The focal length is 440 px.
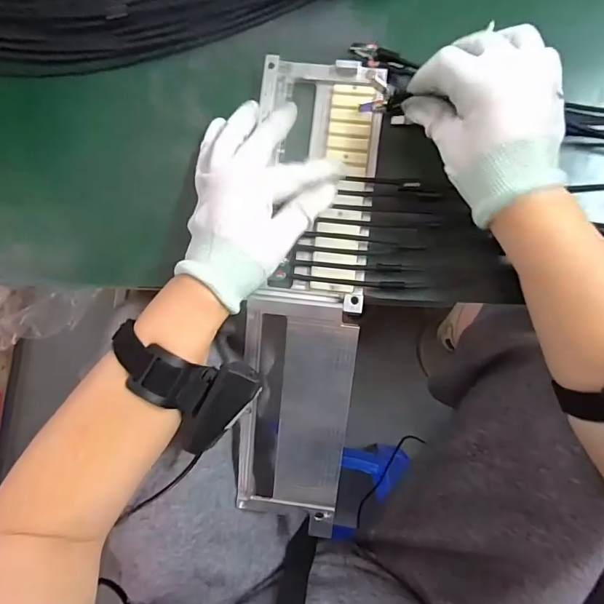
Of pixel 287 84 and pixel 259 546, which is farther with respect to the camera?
pixel 259 546

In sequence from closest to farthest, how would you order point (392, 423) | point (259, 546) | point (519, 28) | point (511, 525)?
point (519, 28) → point (511, 525) → point (259, 546) → point (392, 423)

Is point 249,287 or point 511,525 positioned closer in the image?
point 249,287

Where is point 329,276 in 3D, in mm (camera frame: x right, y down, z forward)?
(22, -20, 349)

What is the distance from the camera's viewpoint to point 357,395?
3.574ft

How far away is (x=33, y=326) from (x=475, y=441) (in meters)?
0.691

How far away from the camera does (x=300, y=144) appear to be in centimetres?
36.4

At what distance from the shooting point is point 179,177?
37.9cm

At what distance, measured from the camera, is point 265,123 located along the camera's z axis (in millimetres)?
349

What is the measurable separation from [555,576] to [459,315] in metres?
0.442

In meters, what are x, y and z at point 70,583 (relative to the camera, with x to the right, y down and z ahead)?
(-0.148, 0.181, 0.283)

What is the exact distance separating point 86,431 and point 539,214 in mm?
319

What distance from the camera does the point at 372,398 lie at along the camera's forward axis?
1.081m

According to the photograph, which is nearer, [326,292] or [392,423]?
[326,292]

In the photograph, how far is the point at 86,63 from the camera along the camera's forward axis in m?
0.381

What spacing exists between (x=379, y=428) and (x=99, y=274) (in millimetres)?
858

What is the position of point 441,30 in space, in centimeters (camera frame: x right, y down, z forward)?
(11.8, -22.9, 37.3)

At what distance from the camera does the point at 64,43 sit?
0.384m

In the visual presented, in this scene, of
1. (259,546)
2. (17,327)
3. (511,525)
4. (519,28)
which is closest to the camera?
(519,28)

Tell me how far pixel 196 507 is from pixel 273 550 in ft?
0.352

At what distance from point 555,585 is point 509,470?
97mm

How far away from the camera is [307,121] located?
1.201 feet

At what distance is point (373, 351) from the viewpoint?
42.30 inches
